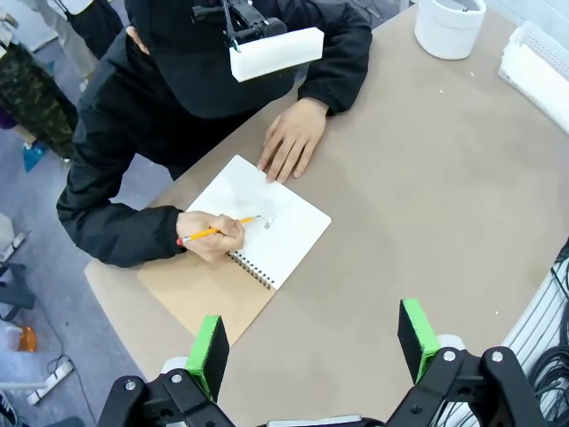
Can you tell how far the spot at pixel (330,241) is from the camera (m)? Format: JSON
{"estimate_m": 0.49}
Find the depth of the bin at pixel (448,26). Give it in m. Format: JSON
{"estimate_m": 0.50}
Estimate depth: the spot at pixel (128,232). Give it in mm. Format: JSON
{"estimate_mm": 481}
